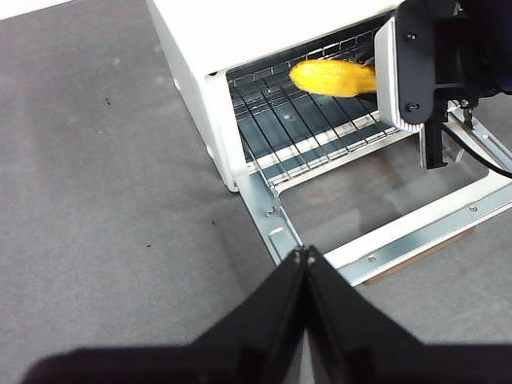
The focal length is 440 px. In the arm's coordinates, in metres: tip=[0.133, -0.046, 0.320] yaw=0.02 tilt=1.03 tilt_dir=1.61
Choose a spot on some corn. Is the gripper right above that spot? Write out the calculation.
Corn: pixel (331, 79)
Where the gripper would land: below the picture
Error right in the picture ≈ 0.018 m
Error up in the picture ≈ 0.231 m
Picture right, in the arm's axes = (cos(yaw), sin(yaw)) = (cos(0.02), sin(0.02)) = (1.000, 0.020)
Picture up, in the arm's axes = (-sin(yaw), cos(yaw)) = (-0.020, 1.000)
Move = error right × picture right + error up × picture up = 0.018 × (1.000, 0.020) + 0.231 × (-0.020, 1.000) = (0.013, 0.231) m
New position = tip + move = (0.133, -0.046) + (0.013, 0.231) = (0.146, 0.185) m
Length of the move = √(0.013² + 0.231²) = 0.231 m
Lined up (within 0.02 m)? 0.231 ≥ 0.02, so no
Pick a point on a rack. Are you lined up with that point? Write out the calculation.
Rack: pixel (307, 123)
Where the gripper would land: below the picture
Error right in the picture ≈ -0.006 m
Error up in the picture ≈ 0.304 m
Picture right, in the arm's axes = (cos(yaw), sin(yaw)) = (cos(0.02), sin(0.02)) = (1.000, 0.020)
Picture up, in the arm's axes = (-sin(yaw), cos(yaw)) = (-0.020, 1.000)
Move = error right × picture right + error up × picture up = -0.006 × (1.000, 0.020) + 0.304 × (-0.020, 1.000) = (-0.012, 0.304) m
New position = tip + move = (0.133, -0.046) + (-0.012, 0.304) = (0.121, 0.258) m
Length of the move = √((-0.012)² + 0.304²) = 0.304 m
Lined up (within 0.02 m)? 0.304 ≥ 0.02, so no
